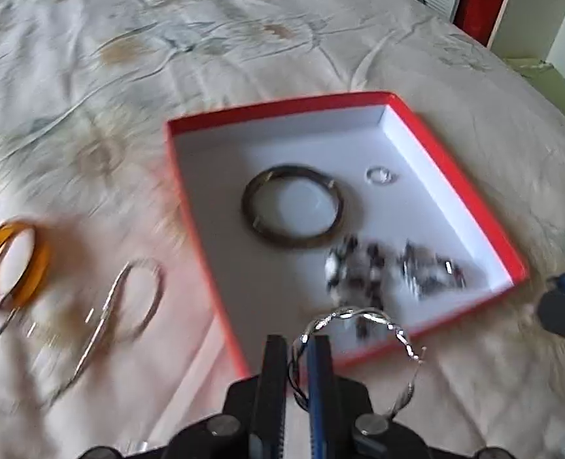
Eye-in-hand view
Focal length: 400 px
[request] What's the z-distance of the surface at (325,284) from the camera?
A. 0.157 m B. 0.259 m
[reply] B
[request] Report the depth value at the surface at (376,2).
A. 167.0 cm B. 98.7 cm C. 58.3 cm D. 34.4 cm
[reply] C
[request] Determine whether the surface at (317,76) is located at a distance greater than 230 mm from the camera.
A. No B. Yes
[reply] B
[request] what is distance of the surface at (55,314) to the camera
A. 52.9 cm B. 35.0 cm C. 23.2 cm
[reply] C
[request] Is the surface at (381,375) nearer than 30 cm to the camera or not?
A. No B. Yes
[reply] B
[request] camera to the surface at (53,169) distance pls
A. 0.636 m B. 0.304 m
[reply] B
